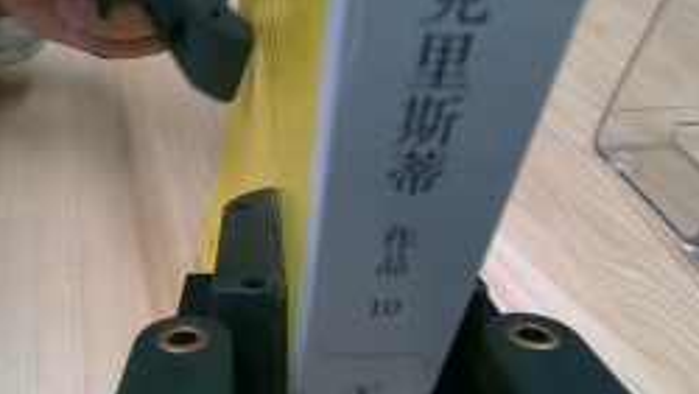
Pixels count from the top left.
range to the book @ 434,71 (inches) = 2
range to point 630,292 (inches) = 10
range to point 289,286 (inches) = 3
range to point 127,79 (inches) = 13
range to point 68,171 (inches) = 11
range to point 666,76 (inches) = 12
